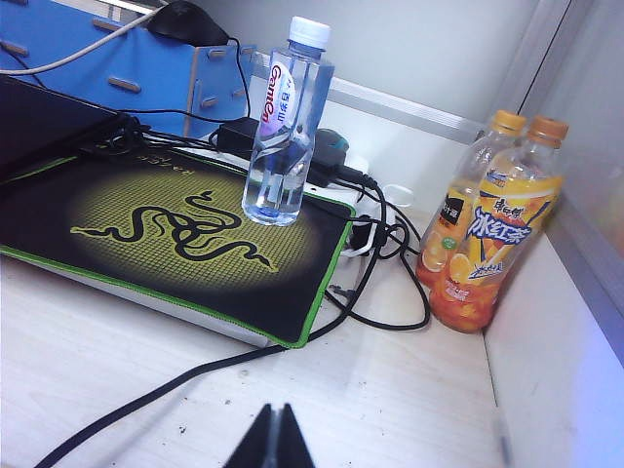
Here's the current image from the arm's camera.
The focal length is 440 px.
Give the along-axis distance from the fingertip plane to the white cap. Give it in cm. 32.8
As the gripper's camera sees it, which way, up or down, to aim at the white cap? up
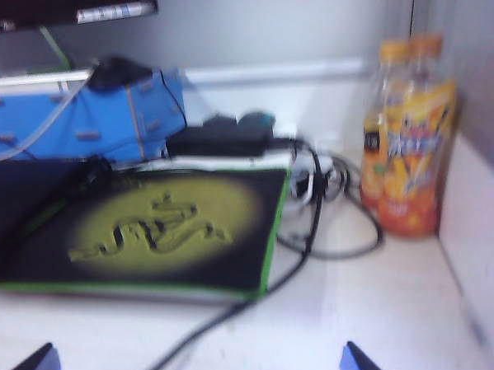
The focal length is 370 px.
Give the along-axis distance from the fingertip plane to the bottle seen at (392, 70). Give it in cm. 37.7
